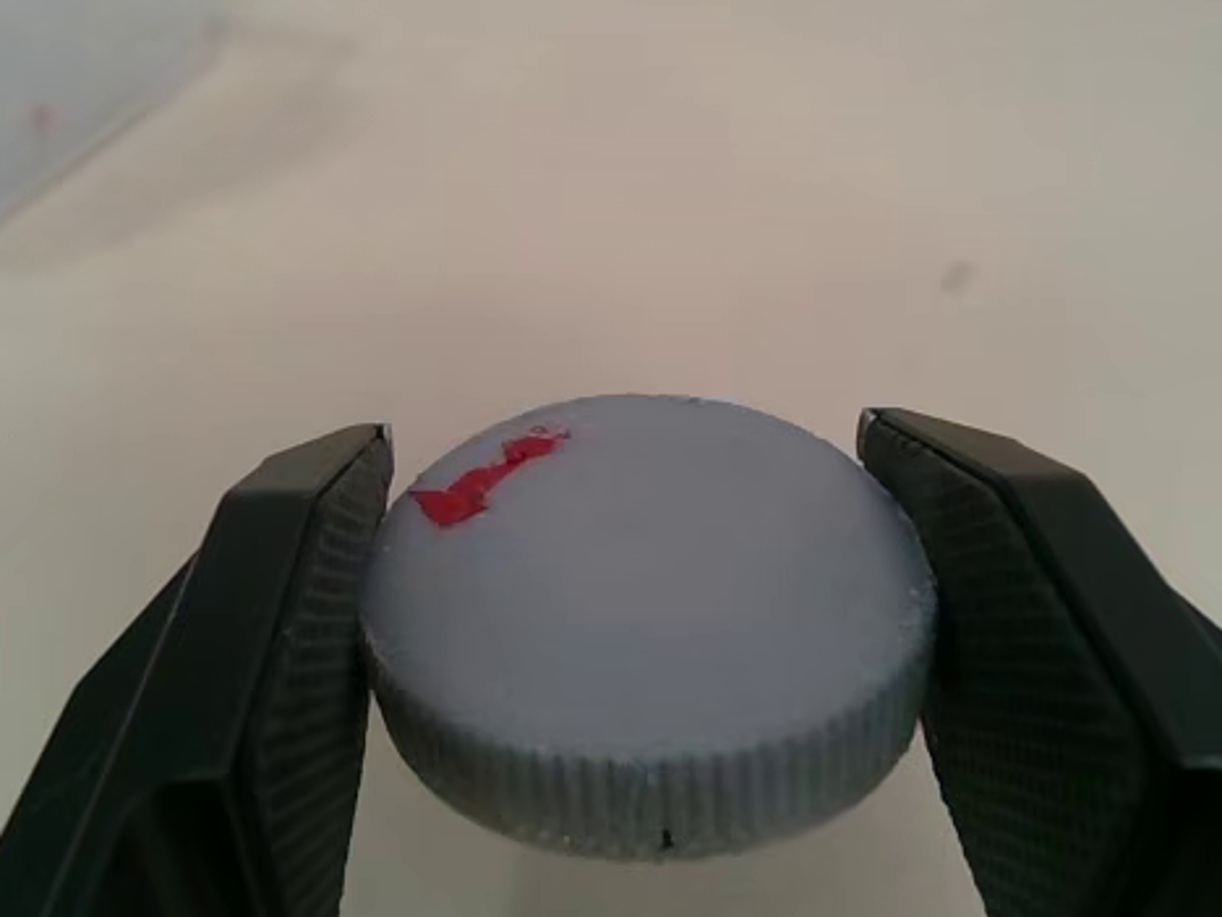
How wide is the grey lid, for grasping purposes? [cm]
4.3 cm
